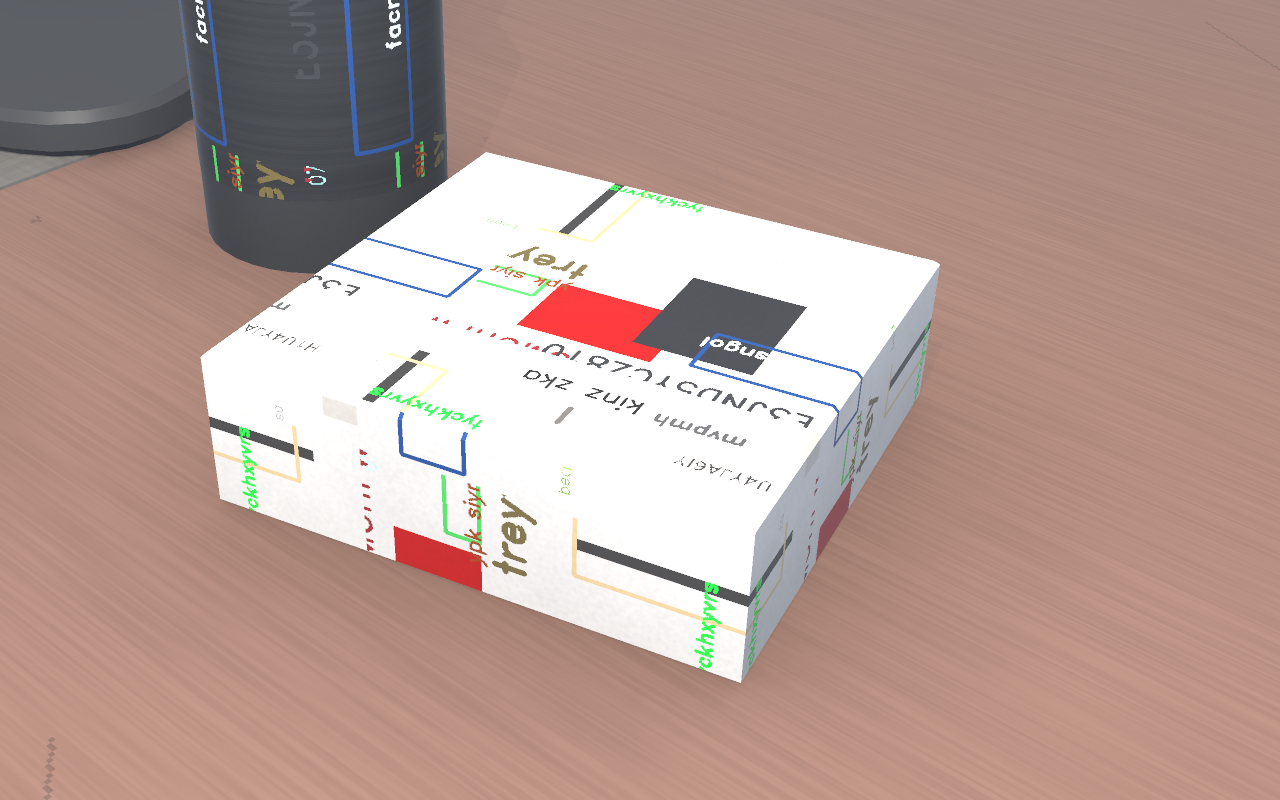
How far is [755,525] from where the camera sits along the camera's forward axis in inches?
7.54

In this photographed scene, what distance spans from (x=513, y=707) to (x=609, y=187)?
0.102 m

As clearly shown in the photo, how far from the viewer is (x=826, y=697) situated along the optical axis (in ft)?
0.669

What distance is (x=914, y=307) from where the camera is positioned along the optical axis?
241 mm

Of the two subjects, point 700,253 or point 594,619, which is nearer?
point 594,619

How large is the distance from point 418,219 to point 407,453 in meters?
0.058

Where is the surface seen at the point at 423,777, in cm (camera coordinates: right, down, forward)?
(-2.6, 4.6, 19.0)

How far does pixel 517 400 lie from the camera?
0.212 metres

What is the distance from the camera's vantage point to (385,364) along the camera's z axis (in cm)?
21.8

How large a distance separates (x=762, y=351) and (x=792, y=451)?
0.025m

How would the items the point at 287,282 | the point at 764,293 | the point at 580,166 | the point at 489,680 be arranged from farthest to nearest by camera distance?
the point at 580,166
the point at 287,282
the point at 764,293
the point at 489,680

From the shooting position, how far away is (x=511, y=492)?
20.6 centimetres

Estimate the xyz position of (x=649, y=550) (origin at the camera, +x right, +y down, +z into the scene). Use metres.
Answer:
(0.001, 0.019, 0.200)

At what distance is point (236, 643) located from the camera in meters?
0.209

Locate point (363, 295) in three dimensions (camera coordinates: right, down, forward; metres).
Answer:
(-0.041, -0.016, 0.234)

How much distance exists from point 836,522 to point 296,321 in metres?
0.084

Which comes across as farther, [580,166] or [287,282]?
[580,166]

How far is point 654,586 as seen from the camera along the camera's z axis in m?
0.203

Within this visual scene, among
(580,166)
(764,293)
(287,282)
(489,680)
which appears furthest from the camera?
(580,166)

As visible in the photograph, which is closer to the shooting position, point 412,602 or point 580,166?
point 412,602

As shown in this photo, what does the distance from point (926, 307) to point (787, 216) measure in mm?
75

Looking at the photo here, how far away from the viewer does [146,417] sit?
252mm
